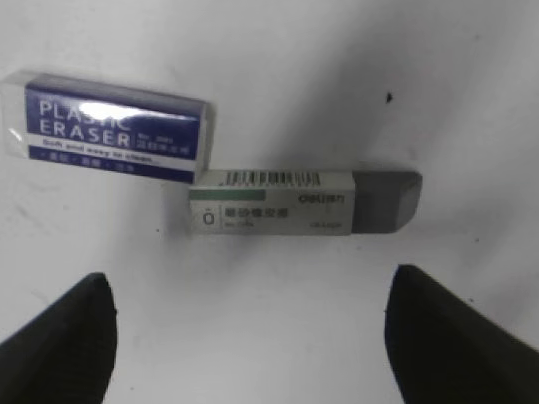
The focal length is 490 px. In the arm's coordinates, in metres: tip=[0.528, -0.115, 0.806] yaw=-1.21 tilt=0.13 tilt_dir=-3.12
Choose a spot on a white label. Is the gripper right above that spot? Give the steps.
White label: at (305, 205)
Going straight down, the gripper lands at: (254, 241)
Error right in the image ≈ 0.014 m
Error up in the image ≈ 0.013 m
Image right, in the arm's axes = (cos(yaw), sin(yaw)) = (cos(-1.21), sin(-1.21)) = (0.353, -0.936)
Image up, in the arm's axes = (-sin(yaw), cos(yaw)) = (0.936, 0.353)
Move = error right · image right + error up · image up = 0.014 · (0.353, -0.936) + 0.013 · (0.936, 0.353) = (0.017, -0.009) m
Target = tip + move = (0.528, -0.115) + (0.017, -0.009) = (0.545, -0.124) m
Length of the move = √(0.017² + (-0.009)²) = 0.019 m
Lined up (within 0.02 m)? 0.019 < 0.02, so yes
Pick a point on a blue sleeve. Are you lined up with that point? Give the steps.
Blue sleeve: at (110, 127)
Going straight down, the gripper lands at: (254, 241)
Error right in the image ≈ -0.037 m
Error up in the image ≈ 0.035 m
Image right, in the arm's axes = (cos(yaw), sin(yaw)) = (cos(-1.21), sin(-1.21)) = (0.353, -0.936)
Image up, in the arm's axes = (-sin(yaw), cos(yaw)) = (0.936, 0.353)
Move = error right · image right + error up · image up = -0.037 · (0.353, -0.936) + 0.035 · (0.936, 0.353) = (0.020, 0.047) m
Target = tip + move = (0.528, -0.115) + (0.020, 0.047) = (0.548, -0.068) m
Length of the move = √(0.020² + 0.047²) = 0.051 m
Lined up (within 0.02 m)? 0.051 ≥ 0.02, so no
